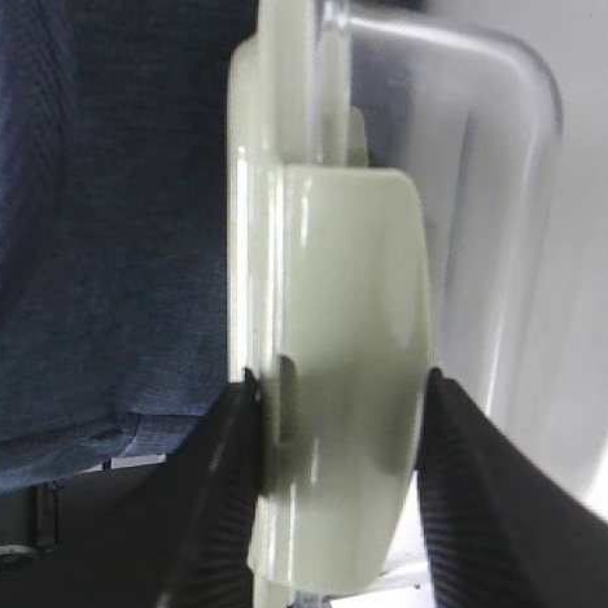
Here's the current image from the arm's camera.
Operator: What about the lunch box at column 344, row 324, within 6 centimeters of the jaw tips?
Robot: yes
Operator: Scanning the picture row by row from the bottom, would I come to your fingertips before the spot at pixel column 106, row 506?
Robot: no
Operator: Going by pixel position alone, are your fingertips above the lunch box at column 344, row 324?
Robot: no
